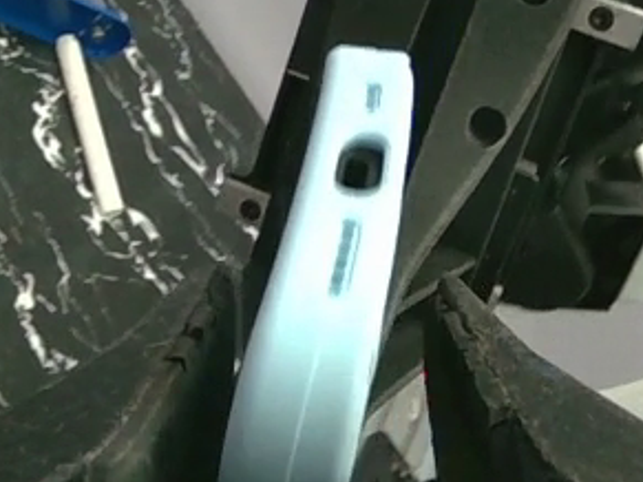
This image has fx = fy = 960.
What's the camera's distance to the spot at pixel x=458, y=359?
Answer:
0.105 meters
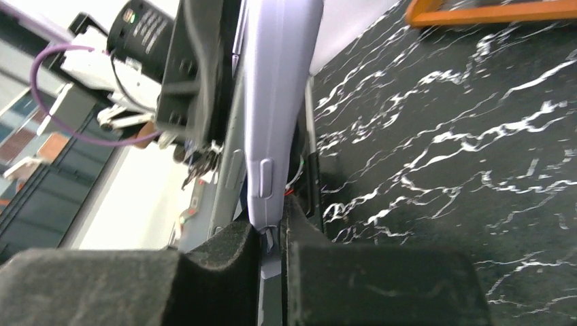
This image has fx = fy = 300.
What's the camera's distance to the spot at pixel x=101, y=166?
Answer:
2.265 meters
